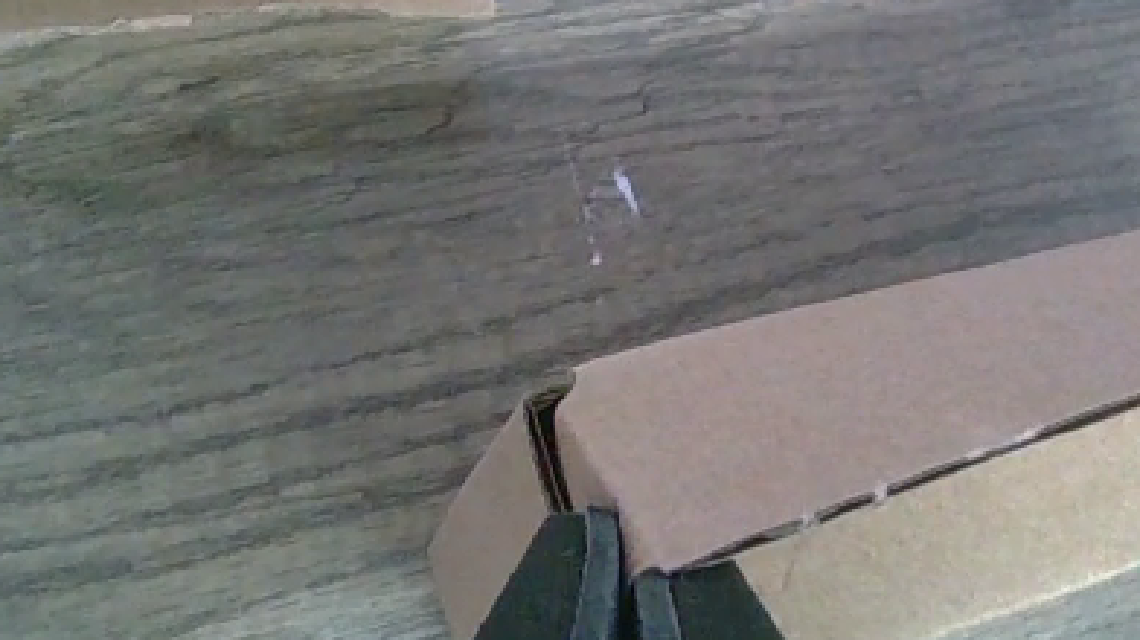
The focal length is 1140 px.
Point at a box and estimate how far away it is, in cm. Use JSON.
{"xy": [929, 458], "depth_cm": 9.3}
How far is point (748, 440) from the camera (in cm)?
9.5
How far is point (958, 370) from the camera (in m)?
0.104
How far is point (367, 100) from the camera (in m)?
0.249
